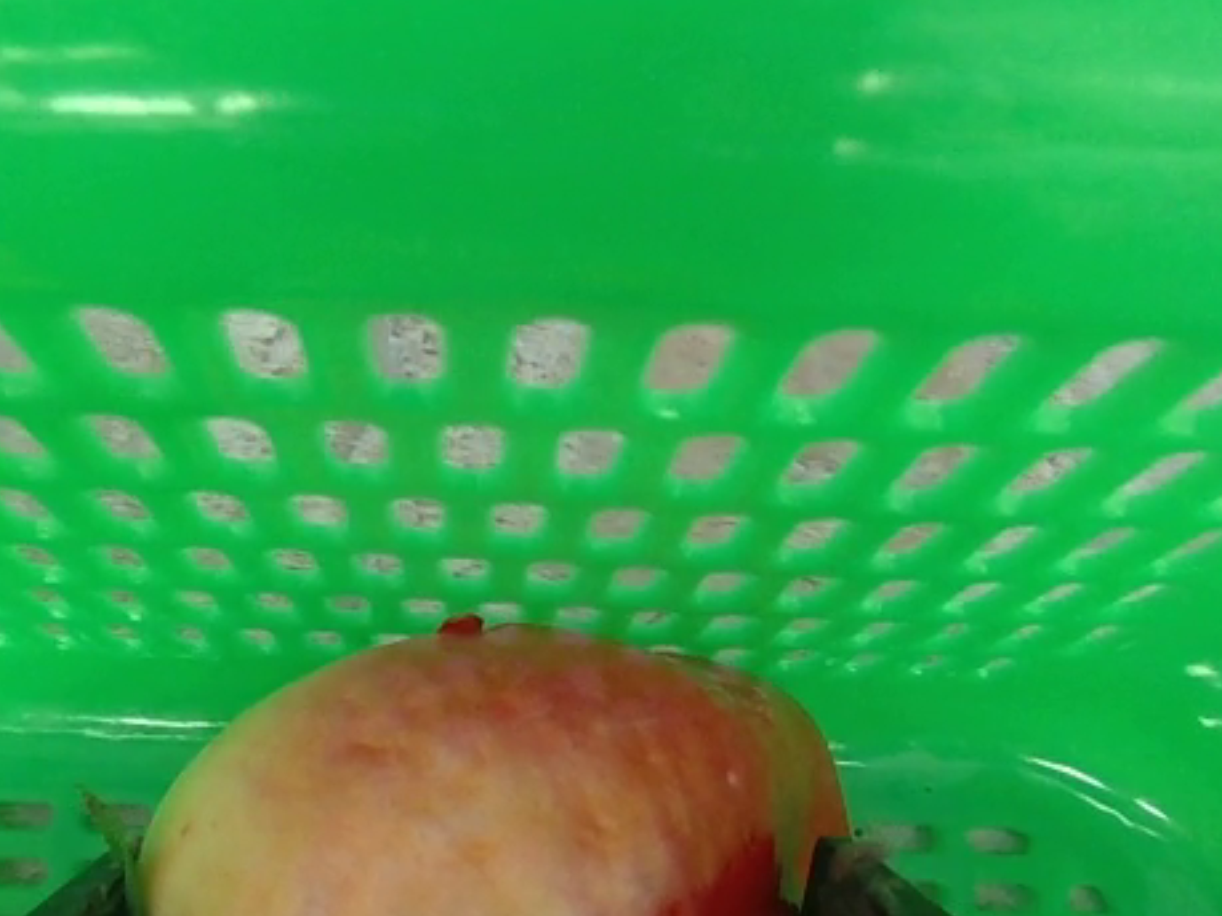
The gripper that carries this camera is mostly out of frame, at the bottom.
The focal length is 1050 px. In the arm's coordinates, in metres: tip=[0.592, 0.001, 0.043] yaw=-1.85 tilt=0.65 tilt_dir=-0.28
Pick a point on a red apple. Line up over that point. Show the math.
Red apple: pixel (483, 810)
Going straight down, the gripper lands at: (485, 898)
Error right in the image ~ -0.001 m
Error up in the image ~ 0.009 m
Image right, in the arm's axes = (cos(yaw), sin(yaw)) = (cos(-1.85), sin(-1.85)) = (-0.276, -0.961)
Image up, in the arm's axes = (-sin(yaw), cos(yaw)) = (0.961, -0.276)
Move = error right * image right + error up * image up = -0.001 * (-0.276, -0.961) + 0.009 * (0.961, -0.276) = (0.009, -0.002) m
New position = tip + move = (0.592, 0.001) + (0.009, -0.002) = (0.601, -0.001) m
Distance to move = sqrt(0.009**2 + (-0.002)**2) = 0.009 m
Lined up already (within 0.02 m)? 0.009 < 0.02, so yes
